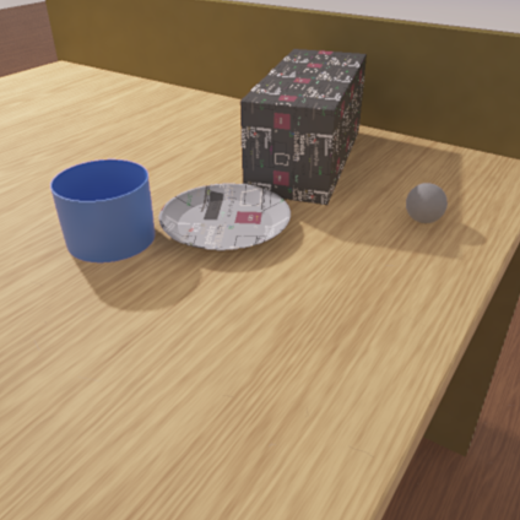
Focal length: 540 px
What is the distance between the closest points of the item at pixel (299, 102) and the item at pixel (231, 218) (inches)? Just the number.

0.2

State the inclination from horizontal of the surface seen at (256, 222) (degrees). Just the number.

0

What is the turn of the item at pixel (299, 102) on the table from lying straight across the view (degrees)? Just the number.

73

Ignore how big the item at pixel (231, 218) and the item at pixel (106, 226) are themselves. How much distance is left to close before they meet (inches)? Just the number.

0.2

